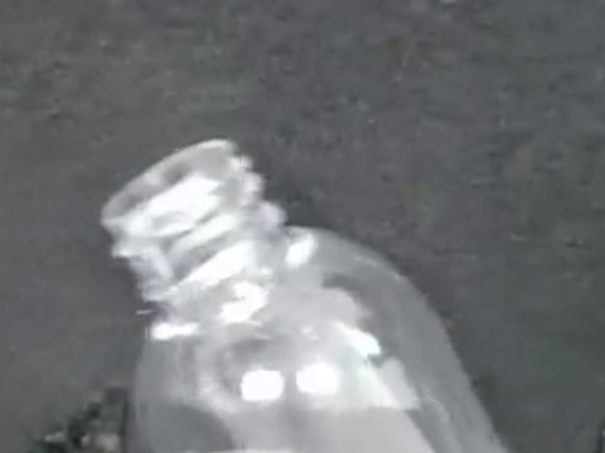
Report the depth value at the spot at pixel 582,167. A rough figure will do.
Approximately 136 mm.

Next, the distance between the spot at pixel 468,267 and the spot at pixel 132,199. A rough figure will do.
Approximately 53 mm.

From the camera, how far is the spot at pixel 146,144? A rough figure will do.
Approximately 133 mm.

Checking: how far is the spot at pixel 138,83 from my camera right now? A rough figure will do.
Approximately 129 mm.

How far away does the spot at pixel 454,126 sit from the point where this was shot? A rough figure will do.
Approximately 133 mm.

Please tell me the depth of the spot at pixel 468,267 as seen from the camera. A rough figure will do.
Approximately 142 mm.

